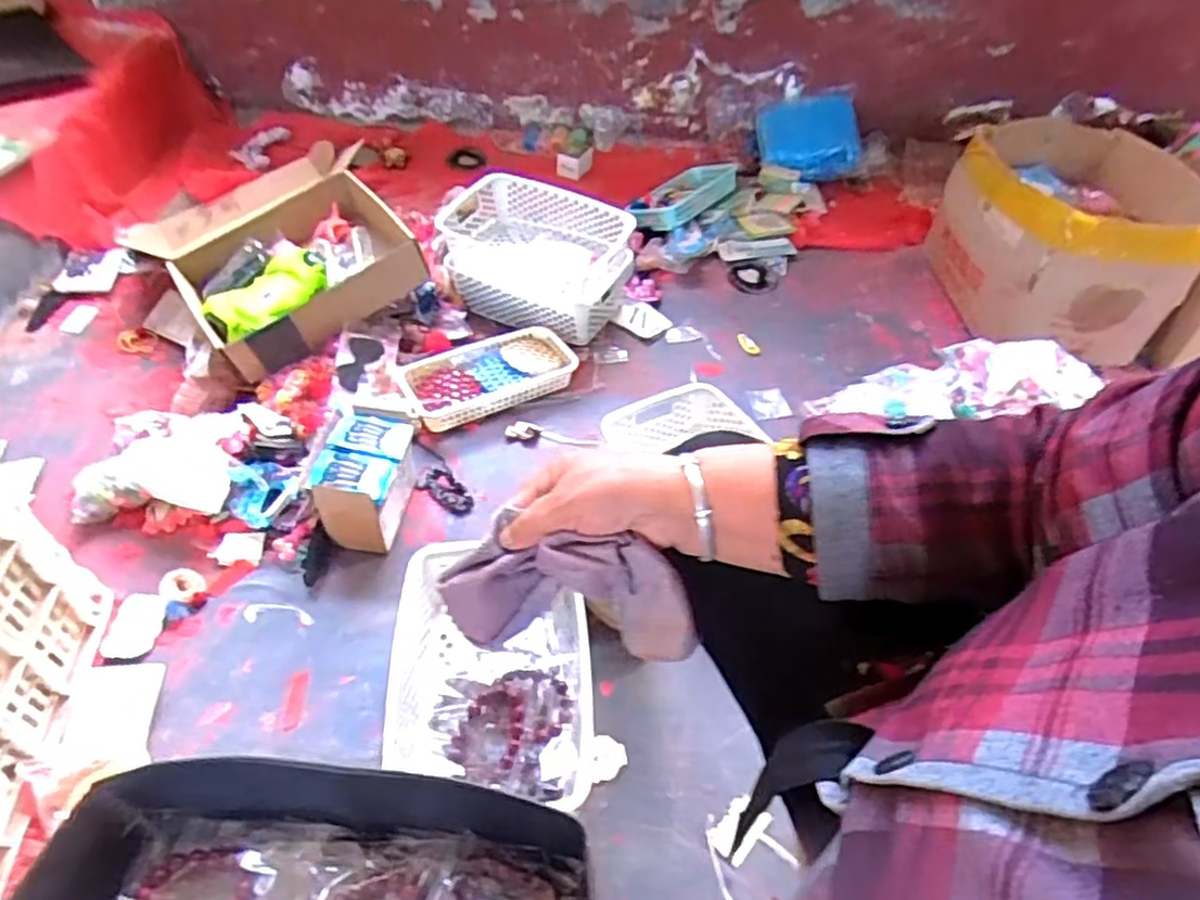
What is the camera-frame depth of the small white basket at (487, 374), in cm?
113.4
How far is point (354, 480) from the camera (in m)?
0.870
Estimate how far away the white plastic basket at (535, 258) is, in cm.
121.6
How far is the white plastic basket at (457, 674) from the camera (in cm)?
77.1
